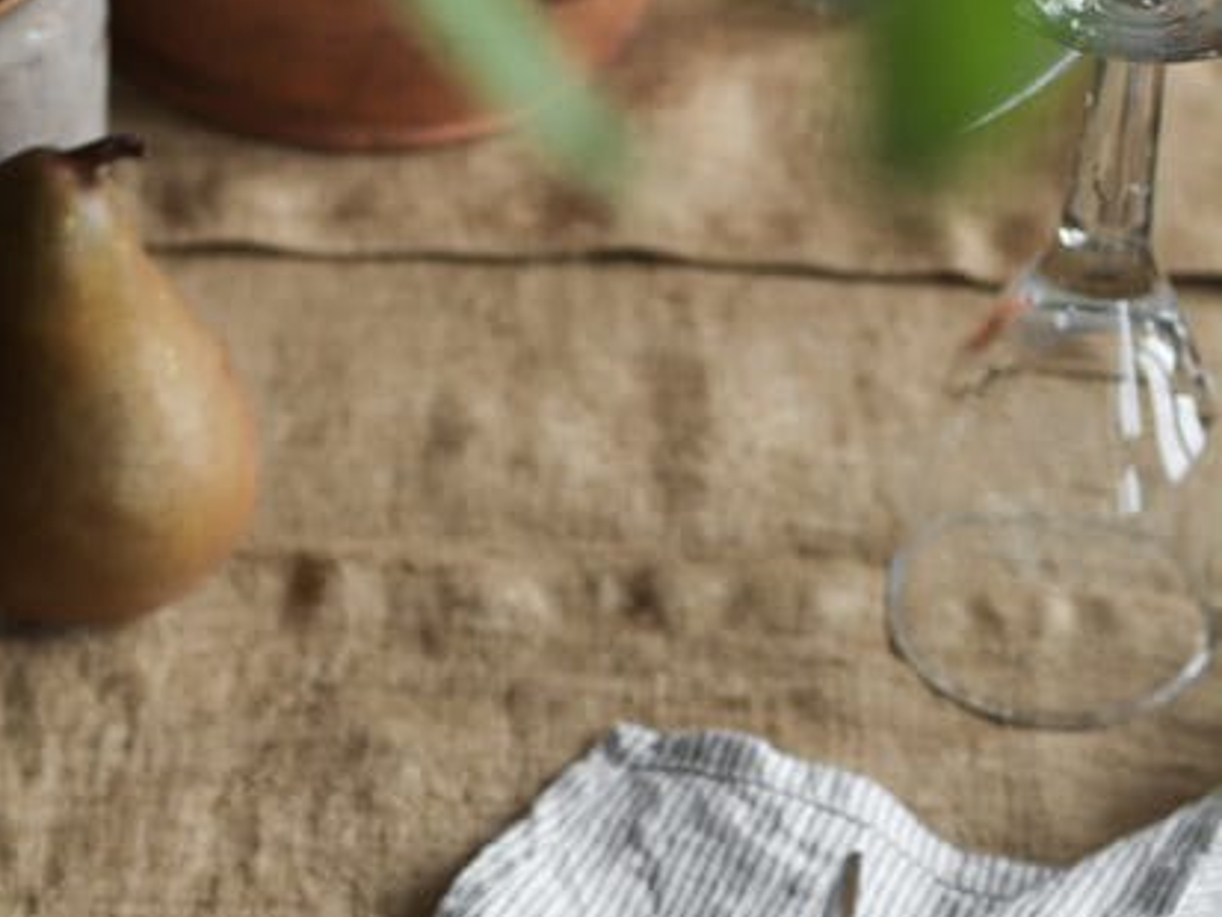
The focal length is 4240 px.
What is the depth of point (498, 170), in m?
1.087
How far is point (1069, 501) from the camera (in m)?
1.011
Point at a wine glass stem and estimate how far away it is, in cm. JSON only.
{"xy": [1111, 187], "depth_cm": 90.8}
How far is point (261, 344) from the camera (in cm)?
104.4
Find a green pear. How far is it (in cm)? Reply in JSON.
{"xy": [78, 409], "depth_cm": 91.3}
